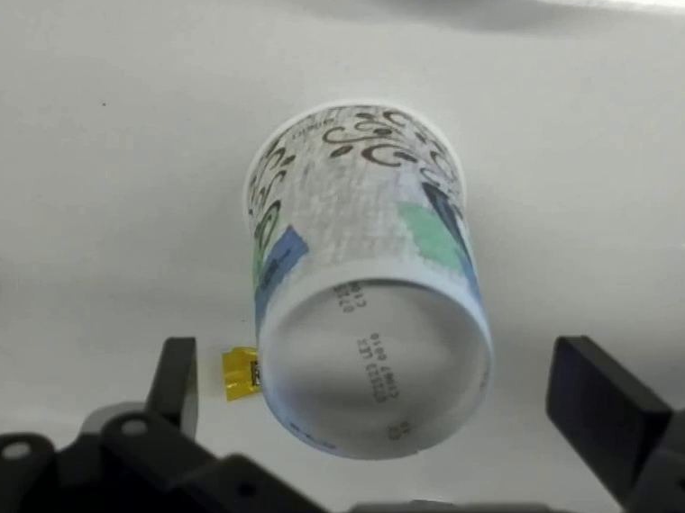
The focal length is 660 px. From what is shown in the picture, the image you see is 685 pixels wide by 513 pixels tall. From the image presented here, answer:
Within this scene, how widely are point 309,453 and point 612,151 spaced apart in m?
0.19

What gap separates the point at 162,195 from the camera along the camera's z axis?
0.859 ft

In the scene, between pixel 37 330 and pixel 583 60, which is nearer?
pixel 583 60

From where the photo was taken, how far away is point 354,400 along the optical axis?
0.581 feet

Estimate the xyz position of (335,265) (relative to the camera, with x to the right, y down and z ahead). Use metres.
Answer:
(-0.002, 0.002, 0.162)

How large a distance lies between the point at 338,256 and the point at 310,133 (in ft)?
0.28

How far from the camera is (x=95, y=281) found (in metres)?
0.28

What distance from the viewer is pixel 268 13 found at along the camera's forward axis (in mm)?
232

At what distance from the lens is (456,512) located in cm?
9.8

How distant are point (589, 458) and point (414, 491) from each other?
209mm

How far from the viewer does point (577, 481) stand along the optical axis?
341 mm

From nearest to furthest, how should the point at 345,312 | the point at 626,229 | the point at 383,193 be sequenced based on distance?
the point at 345,312 → the point at 383,193 → the point at 626,229

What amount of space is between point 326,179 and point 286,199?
0.048ft

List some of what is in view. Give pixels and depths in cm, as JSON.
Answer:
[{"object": "glossy counter", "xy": [32, 84], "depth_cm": 23.9}, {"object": "scroll-patterned paper cup", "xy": [369, 276], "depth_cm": 15.8}]

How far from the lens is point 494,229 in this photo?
275 mm

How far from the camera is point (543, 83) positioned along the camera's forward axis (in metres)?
0.25

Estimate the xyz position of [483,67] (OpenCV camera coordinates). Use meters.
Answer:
(0.049, -0.067, 0.245)

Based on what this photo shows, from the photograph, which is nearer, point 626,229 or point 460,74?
point 460,74
